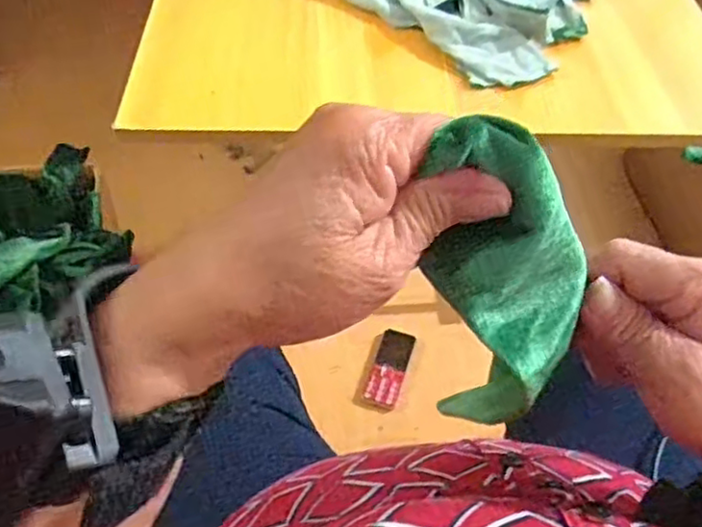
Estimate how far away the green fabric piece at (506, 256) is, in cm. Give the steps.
Edges: (474, 115), (514, 419)
Actual size: about 10.4 cm
Size in pixels = sqrt((514 - 474)^2 + (419 - 115)^2) = 307 px
Focal length: about 650 px
Distance from the camera = focal length * actual size / size in pixels = 650 * 10.4 / 307 = 22.0 cm
